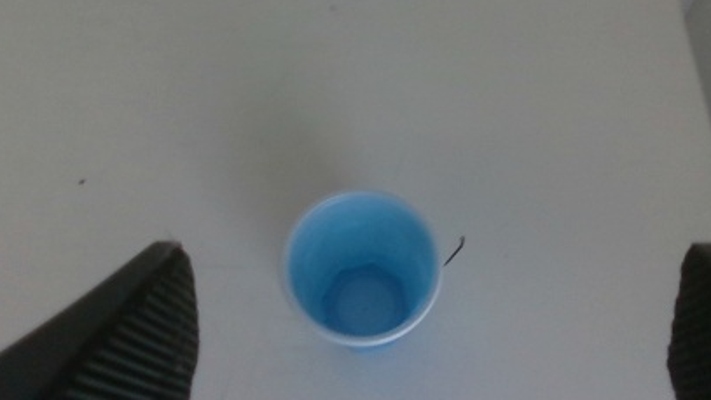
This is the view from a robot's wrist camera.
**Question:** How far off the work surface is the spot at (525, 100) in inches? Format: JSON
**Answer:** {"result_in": 0.0}

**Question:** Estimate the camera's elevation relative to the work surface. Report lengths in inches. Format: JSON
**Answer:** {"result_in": 16.4}

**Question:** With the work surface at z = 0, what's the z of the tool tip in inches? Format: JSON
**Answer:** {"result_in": 11.7}

